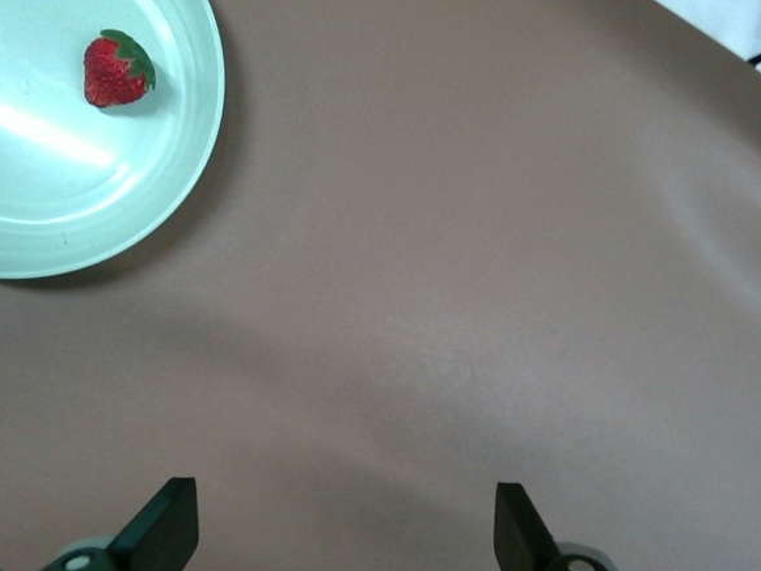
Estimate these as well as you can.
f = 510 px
**Question:** Do your fingertips sit right of the plate at x=64, y=181?
1. Yes 2. No
**Answer:** 1

**Question:** Are the fingertips left or right of the red strawberry at x=119, y=76 from this viewpoint?
1. right 2. left
**Answer:** 1

**Question:** After the gripper moves 200 mm in its pointing direction, are the fingertips short of the point level with the red strawberry at x=119, y=76?
1. No 2. Yes
**Answer:** 1

**Question:** If the gripper travels 60 mm the way it's pointing, do its fingertips stop short of the point level with the plate at x=64, y=181?
1. No 2. Yes
**Answer:** 2

**Question:** Using the plate at x=64, y=181 as the anchor, which vertical direction in the image is the red strawberry at x=119, y=76? Pick up or down.
1. up 2. down
**Answer:** 1

